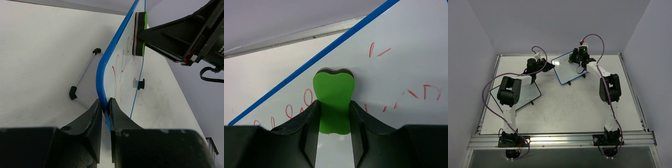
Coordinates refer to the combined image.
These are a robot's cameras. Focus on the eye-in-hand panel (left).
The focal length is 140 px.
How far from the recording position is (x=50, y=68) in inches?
9.66

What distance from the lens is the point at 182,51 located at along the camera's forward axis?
20.7cm

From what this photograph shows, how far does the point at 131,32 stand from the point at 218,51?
13.3 cm

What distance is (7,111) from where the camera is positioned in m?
0.183

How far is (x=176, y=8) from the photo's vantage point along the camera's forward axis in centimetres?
62.4

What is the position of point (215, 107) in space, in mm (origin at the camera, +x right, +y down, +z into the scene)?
(500, 103, 653)

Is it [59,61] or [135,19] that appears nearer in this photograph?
[135,19]

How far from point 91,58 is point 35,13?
0.455 feet

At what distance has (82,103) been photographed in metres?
0.266

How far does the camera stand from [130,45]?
21.4cm

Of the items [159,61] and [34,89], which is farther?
[159,61]

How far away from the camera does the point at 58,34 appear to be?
0.281m

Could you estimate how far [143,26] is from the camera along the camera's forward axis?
22.8 centimetres

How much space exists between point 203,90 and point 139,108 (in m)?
0.457

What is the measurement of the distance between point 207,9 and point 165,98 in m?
0.379

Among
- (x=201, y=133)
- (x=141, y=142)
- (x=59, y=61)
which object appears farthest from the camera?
(x=201, y=133)

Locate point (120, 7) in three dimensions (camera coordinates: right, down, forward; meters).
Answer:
(0.037, -0.303, 0.530)

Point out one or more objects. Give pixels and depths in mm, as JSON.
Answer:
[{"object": "eraser", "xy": [141, 22], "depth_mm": 228}]
